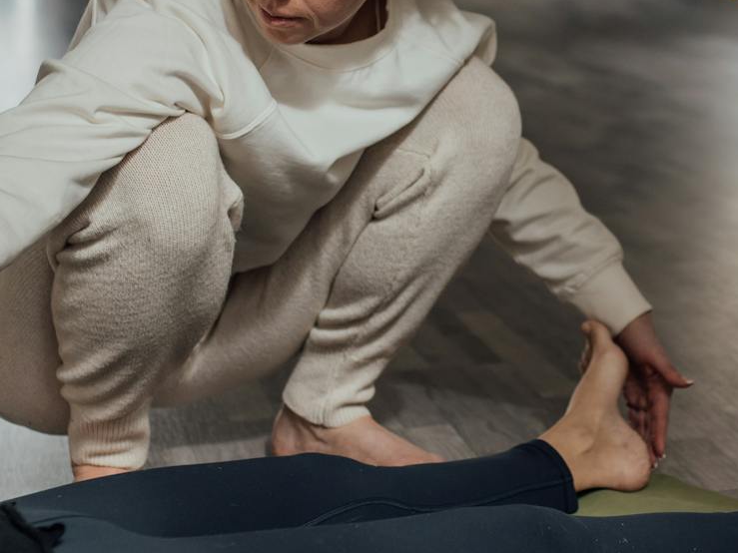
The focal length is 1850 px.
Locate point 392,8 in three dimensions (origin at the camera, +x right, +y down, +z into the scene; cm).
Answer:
(2, -26, 181)

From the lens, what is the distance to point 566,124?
14.7 feet

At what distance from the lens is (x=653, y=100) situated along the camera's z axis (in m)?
4.87

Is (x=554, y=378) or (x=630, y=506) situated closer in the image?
(x=630, y=506)

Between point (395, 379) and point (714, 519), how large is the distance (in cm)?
87

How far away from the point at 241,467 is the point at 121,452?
0.36 meters

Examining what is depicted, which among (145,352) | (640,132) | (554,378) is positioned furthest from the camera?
(640,132)

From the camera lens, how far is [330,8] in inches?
60.2

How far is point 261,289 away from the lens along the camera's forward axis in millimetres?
1892

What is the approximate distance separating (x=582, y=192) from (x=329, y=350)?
68.7 inches

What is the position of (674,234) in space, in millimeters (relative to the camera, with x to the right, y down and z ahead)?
(530, -74, 3203)

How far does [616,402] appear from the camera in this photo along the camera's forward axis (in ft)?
6.13

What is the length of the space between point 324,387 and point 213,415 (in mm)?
320

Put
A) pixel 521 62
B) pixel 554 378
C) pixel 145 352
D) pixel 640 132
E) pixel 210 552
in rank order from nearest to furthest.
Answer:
pixel 210 552
pixel 145 352
pixel 554 378
pixel 640 132
pixel 521 62

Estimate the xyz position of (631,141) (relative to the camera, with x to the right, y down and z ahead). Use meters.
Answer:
(0.60, -0.31, 4.21)

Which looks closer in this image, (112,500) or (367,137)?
(112,500)

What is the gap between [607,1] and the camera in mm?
7840

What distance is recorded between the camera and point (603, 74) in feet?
17.8

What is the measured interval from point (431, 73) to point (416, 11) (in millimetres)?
79

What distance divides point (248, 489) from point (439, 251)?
0.49 meters

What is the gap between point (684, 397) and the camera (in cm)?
226

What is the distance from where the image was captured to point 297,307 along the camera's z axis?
1888 millimetres

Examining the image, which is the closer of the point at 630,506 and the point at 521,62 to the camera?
the point at 630,506
